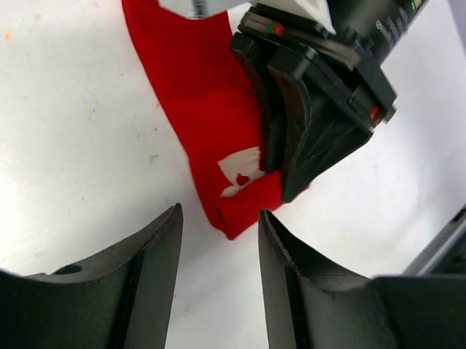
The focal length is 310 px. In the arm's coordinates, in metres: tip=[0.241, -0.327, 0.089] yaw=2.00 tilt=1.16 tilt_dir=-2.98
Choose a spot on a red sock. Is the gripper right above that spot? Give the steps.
Red sock: pixel (204, 92)
Where the gripper would land: (167, 222)
Gap right in the picture ≈ 0.017 m
Gap up in the picture ≈ 0.095 m
Picture right, in the arm's axes = (cos(yaw), sin(yaw)) = (cos(2.00), sin(2.00)) = (-0.416, 0.909)
Picture up, in the arm's axes = (-sin(yaw), cos(yaw)) = (-0.909, -0.416)
Move = gap right * picture right + gap up * picture up = 0.017 * (-0.416, 0.909) + 0.095 * (-0.909, -0.416) = (-0.093, -0.024) m
Goal = tip + move = (0.241, -0.327) + (-0.093, -0.024) = (0.148, -0.351) m
Length of the move = sqrt((-0.093)^2 + (-0.024)^2) = 0.096 m
Lined up (within 0.02 m)? 0.096 >= 0.02, so no
